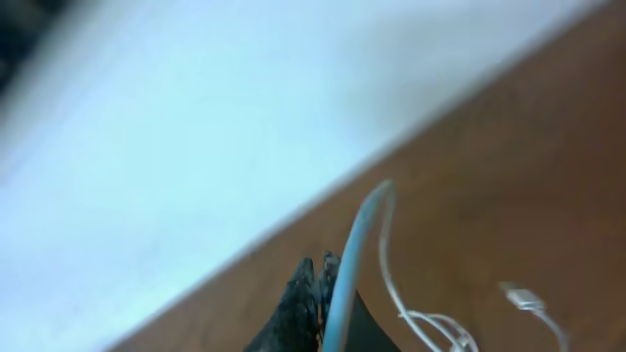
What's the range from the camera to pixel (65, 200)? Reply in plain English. It's roughly 37.9 cm from the lens.
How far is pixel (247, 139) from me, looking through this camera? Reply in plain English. Pixel (247, 139) sits about 39.8 cm away.
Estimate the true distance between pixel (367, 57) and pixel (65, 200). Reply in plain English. It's about 39.9 cm.
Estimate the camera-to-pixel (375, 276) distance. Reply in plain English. Its depth is about 42.9 cm.
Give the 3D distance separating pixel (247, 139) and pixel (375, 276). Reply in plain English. Close to 24.8 cm.
